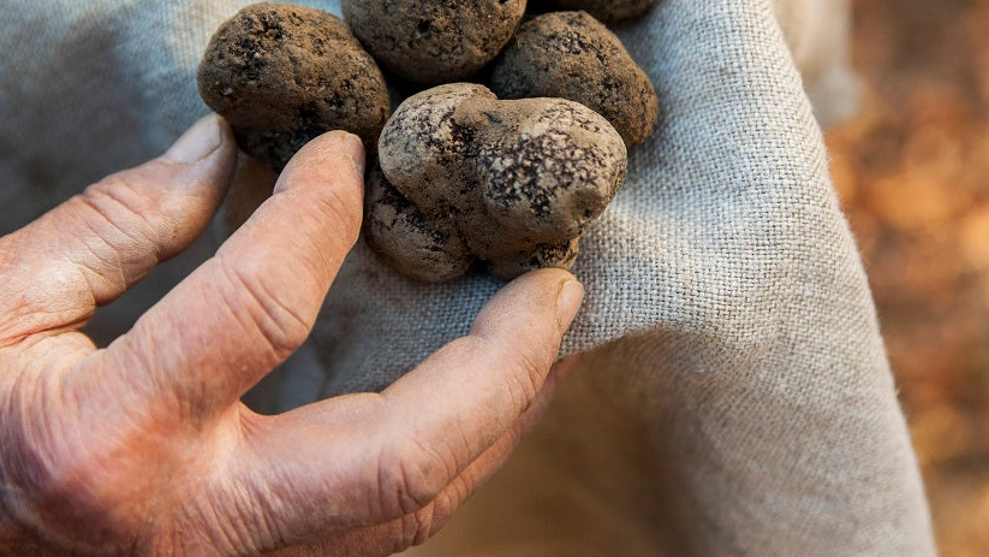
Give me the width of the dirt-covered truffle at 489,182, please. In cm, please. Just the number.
5.0
